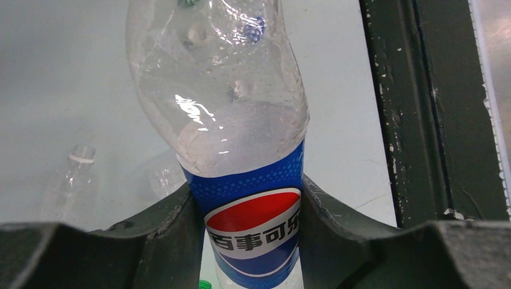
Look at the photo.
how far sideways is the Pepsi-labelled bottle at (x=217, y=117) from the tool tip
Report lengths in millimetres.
Relative to the jaws, the side-to-side position of the Pepsi-labelled bottle at (x=217, y=117) is 11 millimetres to the left.
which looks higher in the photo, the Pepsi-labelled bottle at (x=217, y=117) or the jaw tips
In the photo, the Pepsi-labelled bottle at (x=217, y=117) appears higher than the jaw tips.
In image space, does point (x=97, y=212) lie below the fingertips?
Yes.
